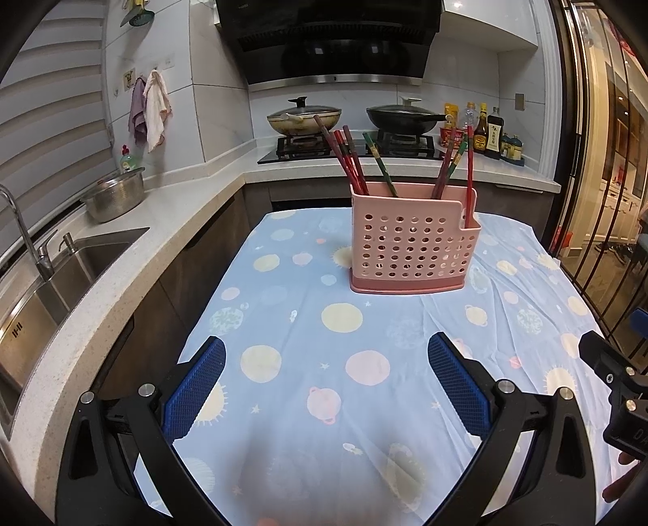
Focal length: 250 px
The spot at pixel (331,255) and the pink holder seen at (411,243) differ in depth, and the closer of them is the pink holder seen at (411,243).
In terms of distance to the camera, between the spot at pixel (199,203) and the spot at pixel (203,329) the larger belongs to the spot at pixel (199,203).
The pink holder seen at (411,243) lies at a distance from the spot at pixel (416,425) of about 0.21 meters.
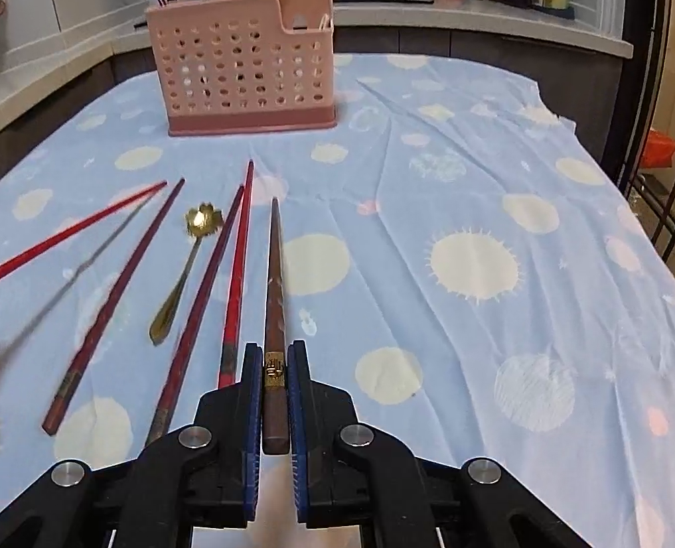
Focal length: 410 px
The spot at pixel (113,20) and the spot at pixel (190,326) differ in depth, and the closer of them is the spot at pixel (190,326).
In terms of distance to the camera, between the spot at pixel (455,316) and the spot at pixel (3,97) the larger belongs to the spot at pixel (3,97).
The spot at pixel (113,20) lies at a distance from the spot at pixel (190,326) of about 1.20 meters.
